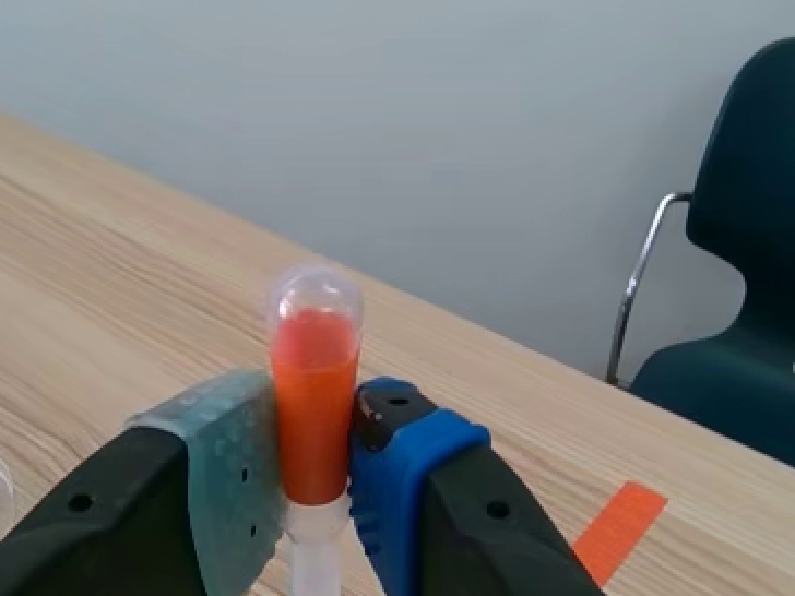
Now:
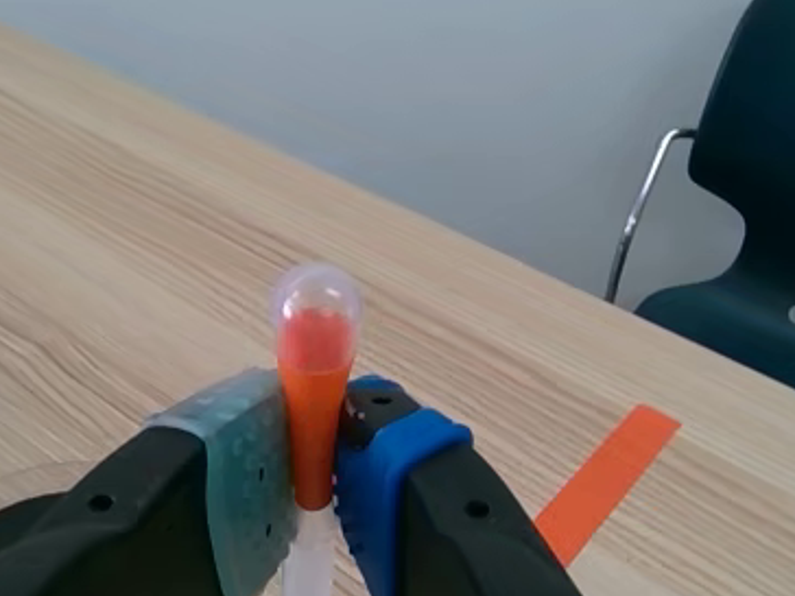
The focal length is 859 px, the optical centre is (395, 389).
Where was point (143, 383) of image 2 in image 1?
hidden
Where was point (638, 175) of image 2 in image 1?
[637, 238]
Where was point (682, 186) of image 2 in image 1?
[681, 247]
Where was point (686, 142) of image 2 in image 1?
[683, 206]
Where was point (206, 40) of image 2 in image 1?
[218, 121]
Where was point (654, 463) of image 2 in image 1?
[642, 540]
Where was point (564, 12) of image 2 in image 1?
[560, 85]
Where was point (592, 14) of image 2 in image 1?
[587, 86]
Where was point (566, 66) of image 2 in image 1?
[564, 136]
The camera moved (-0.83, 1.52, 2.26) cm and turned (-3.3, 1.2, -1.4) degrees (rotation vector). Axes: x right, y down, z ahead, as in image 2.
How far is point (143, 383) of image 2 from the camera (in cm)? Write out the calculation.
Match in image 1: hidden, so can't triangulate
Estimated depth ≈ 34.0 cm
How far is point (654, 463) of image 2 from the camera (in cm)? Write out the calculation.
Match in image 1: (642, 540)
Lens distortion: small
With the camera's turn undone = (642, 540) rotated by (3.3, -1.2, 1.4) degrees = (618, 494)
Shift in x = 618 − 654 = -36 px
Pixels from centre = 618 − 395 = 223 px
Depth = (focal length × move right − pixels from centre × move ahead) ÷ shift = (859 × (-0.83) − 223 × 2.26) ÷ (-36) = (-712.97 − 503.98) ÷ (-36) = -1216.95 ÷ (-36) = 33.8 cm
